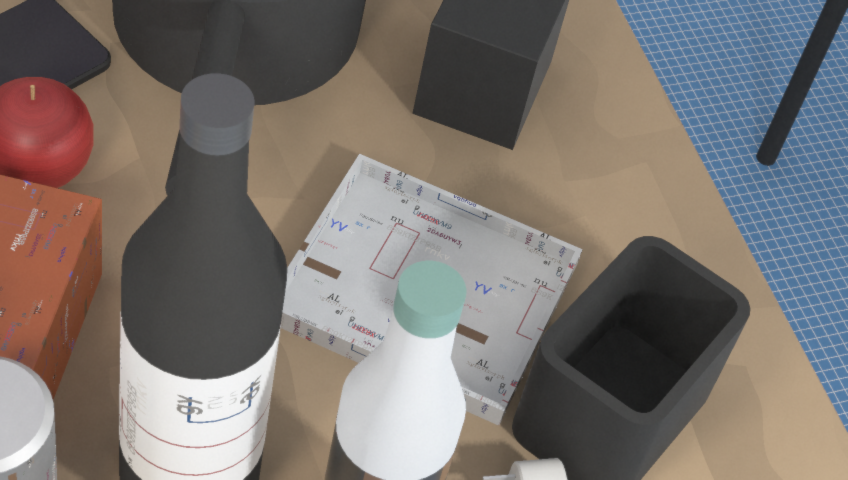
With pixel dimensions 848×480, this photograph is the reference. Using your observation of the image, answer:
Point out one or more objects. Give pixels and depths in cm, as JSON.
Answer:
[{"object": "tray", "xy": [409, 230], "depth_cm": 106.3}, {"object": "bottle", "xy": [405, 387], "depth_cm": 78.5}]

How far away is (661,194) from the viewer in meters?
1.11

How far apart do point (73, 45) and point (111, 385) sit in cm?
25.4

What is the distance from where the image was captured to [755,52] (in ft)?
8.29

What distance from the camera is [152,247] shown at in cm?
76.6

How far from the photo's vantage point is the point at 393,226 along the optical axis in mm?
1063

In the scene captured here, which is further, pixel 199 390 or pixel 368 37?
pixel 368 37

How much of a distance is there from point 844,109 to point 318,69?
1.53 metres

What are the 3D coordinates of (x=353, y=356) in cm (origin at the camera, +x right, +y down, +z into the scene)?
(-4.1, 6.7, 99.9)

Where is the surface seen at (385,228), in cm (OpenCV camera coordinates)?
(-2.4, -0.7, 106.1)

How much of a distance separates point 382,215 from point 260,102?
11.6 cm

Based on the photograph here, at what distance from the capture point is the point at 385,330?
3.328ft

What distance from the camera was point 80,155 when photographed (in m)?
1.02

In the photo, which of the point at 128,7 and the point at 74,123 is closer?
the point at 74,123

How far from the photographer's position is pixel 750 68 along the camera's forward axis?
8.216 feet

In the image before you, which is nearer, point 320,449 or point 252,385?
point 252,385

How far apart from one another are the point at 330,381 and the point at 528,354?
116mm

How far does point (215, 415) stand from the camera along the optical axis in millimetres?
829
